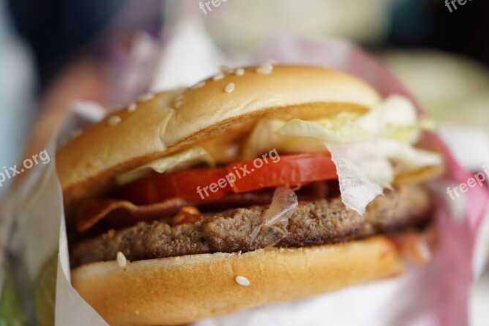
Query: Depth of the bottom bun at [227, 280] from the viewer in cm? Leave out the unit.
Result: 18.9
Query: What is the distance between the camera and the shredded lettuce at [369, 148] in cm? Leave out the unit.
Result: 21.4
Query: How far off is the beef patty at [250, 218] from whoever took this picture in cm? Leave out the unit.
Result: 19.3
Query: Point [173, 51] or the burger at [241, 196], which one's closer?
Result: burger at [241, 196]
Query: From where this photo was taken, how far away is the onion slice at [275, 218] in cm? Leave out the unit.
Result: 19.1
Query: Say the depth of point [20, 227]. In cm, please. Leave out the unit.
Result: 23.0
